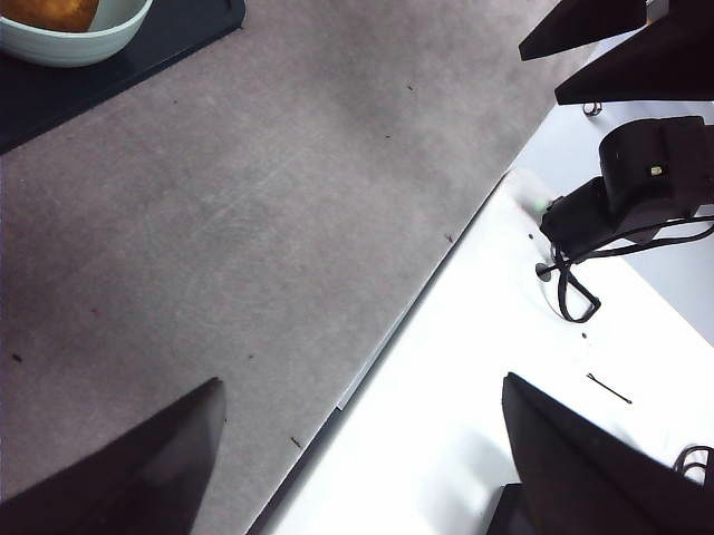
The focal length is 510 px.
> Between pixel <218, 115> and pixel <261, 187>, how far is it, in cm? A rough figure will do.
Close to 6 cm.
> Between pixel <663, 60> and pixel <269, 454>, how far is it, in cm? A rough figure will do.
Close to 27 cm.
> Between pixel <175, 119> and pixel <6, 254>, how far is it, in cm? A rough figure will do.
Close to 14 cm.
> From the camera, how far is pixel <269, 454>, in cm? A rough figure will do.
Around 30 cm.
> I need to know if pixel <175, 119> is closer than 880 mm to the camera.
Yes.
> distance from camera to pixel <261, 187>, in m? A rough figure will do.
0.37 m from the camera.
